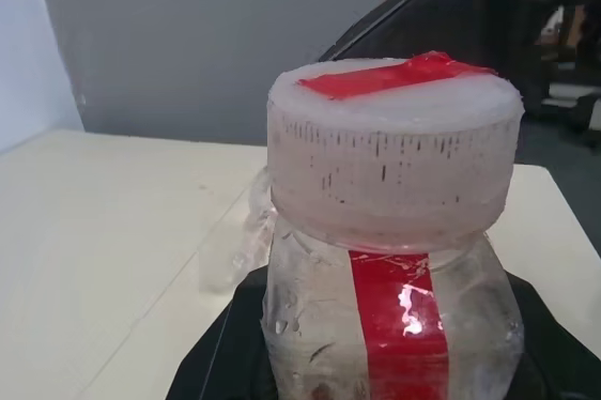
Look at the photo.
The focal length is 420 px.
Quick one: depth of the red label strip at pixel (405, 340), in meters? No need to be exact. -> 0.06 m
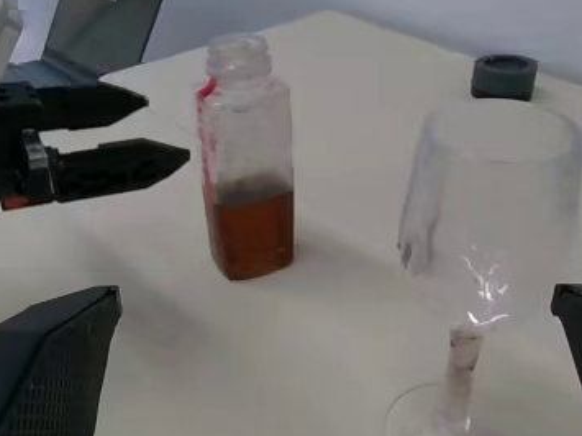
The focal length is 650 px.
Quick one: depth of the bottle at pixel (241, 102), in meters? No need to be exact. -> 0.36 m
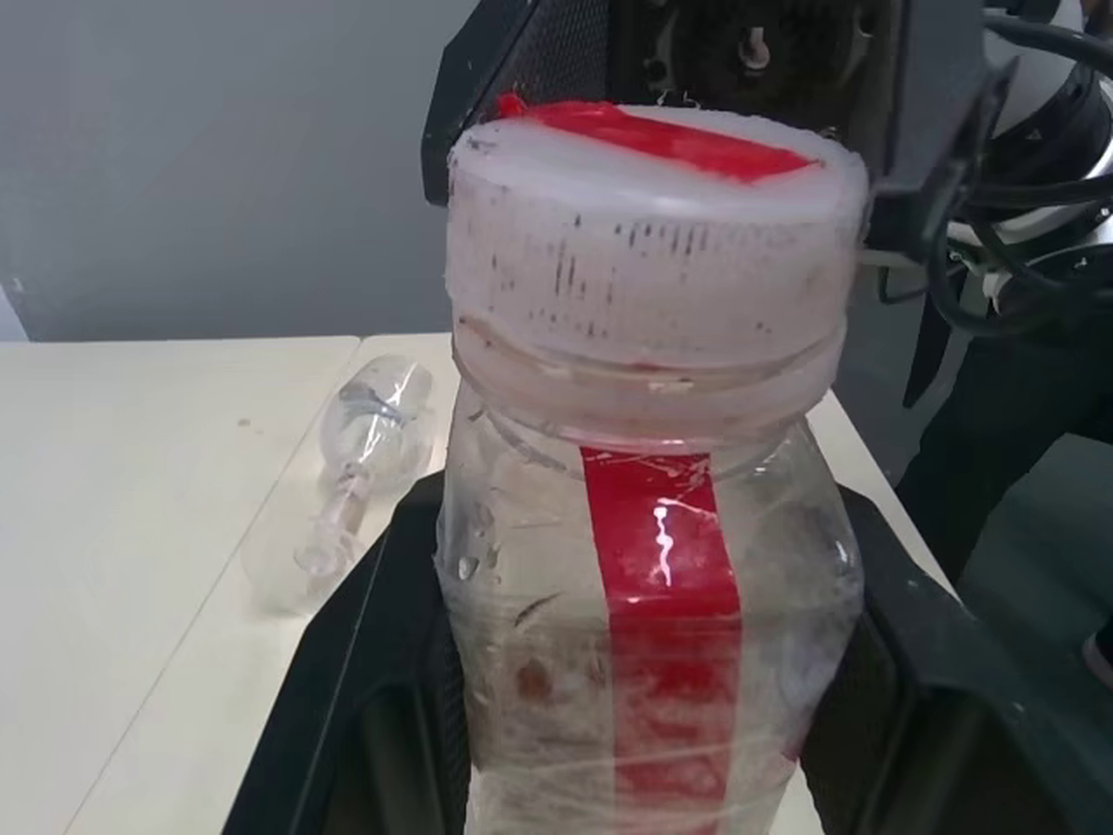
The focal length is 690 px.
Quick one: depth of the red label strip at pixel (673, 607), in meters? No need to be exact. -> 0.06 m
